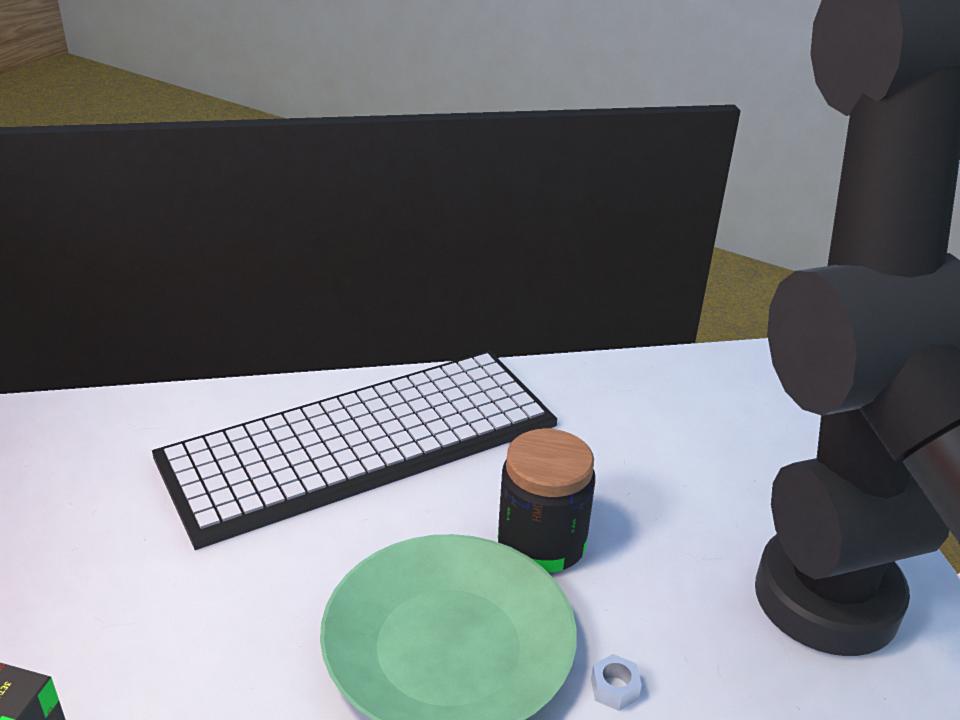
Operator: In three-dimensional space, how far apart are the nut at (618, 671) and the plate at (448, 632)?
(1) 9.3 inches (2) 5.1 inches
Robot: (2)
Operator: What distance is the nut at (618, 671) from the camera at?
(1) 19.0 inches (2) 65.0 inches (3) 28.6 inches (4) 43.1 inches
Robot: (3)
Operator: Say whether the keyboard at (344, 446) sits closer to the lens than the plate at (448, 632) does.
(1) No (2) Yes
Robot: (1)
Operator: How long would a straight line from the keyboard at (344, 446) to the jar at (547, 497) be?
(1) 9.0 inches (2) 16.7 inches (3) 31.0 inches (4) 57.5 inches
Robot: (1)
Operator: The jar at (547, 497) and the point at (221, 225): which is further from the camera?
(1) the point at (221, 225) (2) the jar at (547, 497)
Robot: (1)
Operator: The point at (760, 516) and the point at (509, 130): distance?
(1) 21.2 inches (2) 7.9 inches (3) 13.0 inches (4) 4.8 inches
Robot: (1)
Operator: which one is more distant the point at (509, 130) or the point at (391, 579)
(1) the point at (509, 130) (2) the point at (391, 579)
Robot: (1)
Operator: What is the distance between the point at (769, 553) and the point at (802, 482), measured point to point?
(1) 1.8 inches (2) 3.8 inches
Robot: (2)
